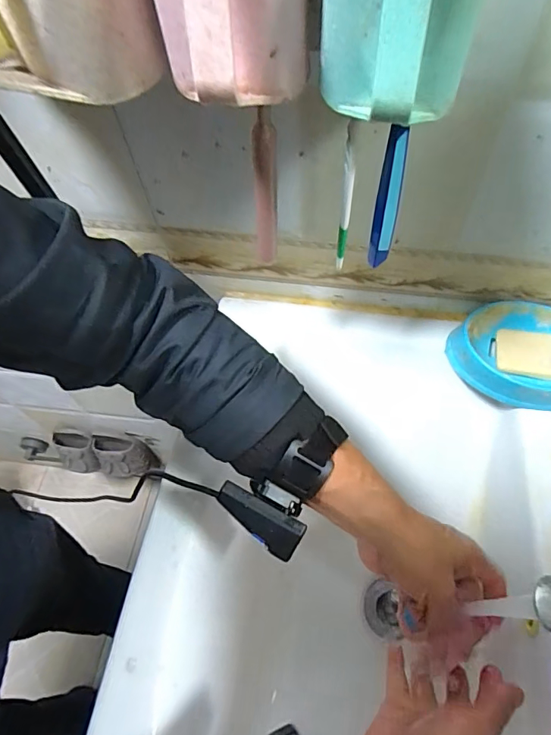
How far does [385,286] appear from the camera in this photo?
49.8 cm

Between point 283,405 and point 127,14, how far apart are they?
0.229m

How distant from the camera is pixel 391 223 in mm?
326

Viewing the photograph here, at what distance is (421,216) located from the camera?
415mm

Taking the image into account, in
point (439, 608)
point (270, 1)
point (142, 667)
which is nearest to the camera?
point (270, 1)

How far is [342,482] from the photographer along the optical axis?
1.081ft

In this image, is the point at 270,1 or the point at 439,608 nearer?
the point at 270,1

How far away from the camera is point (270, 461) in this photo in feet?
1.069

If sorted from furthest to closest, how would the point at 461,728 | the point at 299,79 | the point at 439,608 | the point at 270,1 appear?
the point at 439,608 → the point at 461,728 → the point at 299,79 → the point at 270,1

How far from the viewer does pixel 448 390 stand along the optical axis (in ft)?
1.650

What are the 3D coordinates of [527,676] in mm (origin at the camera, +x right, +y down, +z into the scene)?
(249, 302, 431)

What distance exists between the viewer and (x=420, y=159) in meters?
0.366

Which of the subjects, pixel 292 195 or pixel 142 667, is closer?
pixel 142 667

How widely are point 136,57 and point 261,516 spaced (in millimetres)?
288

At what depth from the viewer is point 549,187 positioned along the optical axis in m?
0.361

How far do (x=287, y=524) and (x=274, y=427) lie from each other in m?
0.074

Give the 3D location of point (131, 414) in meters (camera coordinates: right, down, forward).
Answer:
(-0.279, 0.092, 0.955)

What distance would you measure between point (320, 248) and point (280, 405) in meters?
0.208

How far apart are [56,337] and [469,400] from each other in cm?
41.0

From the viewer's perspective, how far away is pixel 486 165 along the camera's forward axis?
359mm

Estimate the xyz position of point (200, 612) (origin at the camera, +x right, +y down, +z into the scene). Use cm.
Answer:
(-6.0, 20.7, 40.2)

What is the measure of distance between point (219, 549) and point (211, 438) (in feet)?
0.501

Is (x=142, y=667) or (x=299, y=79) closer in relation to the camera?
(x=299, y=79)
